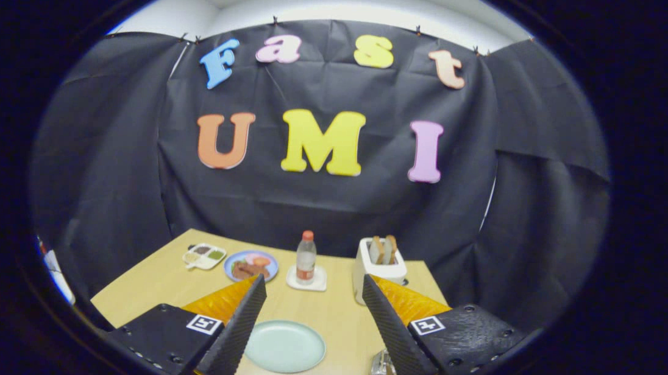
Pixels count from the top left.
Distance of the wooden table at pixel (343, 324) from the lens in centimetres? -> The camera is 40.9 centimeters from the wooden table at pixel (343, 324).
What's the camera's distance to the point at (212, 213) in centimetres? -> Approximately 86.4 centimeters.
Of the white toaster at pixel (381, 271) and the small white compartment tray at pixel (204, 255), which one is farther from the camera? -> My answer is the small white compartment tray.
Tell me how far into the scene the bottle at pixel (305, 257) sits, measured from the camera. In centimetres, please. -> The depth is 53.9 centimeters.
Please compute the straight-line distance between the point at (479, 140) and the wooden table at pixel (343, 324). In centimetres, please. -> My estimate is 106.0 centimeters.
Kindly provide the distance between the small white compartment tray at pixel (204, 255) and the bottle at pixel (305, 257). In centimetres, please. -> Approximately 42.8 centimeters.
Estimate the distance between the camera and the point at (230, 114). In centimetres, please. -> Its depth is about 78.6 centimeters.
